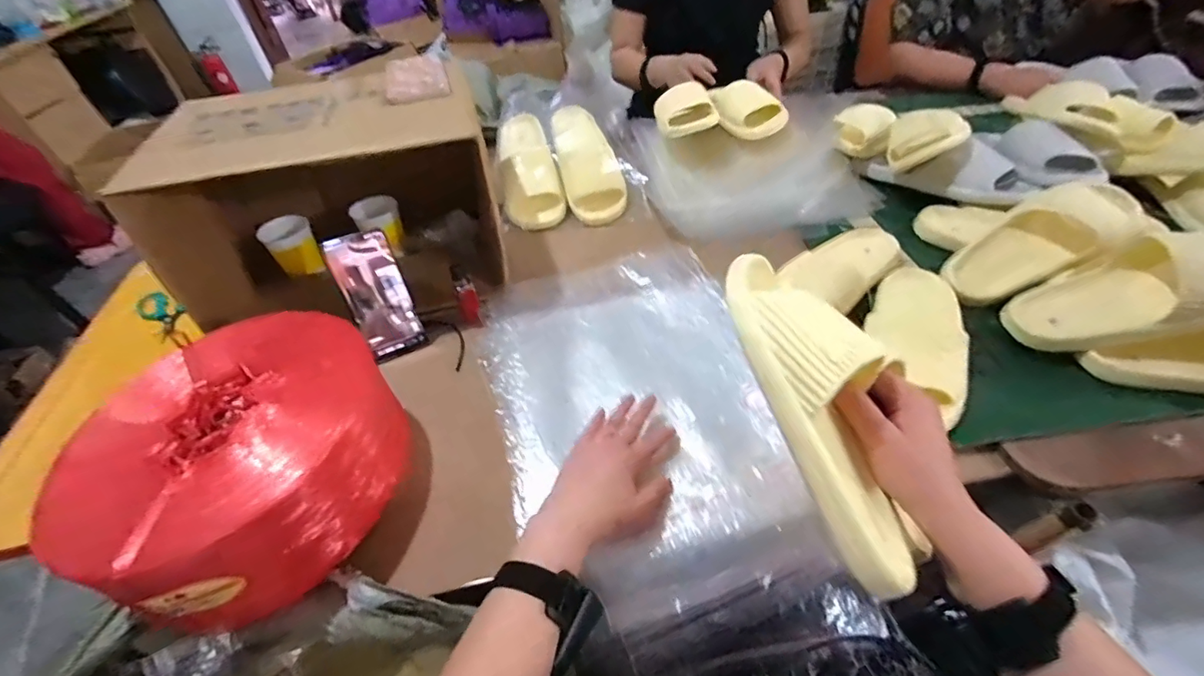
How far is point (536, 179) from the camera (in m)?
0.877
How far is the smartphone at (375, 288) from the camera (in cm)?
64.8
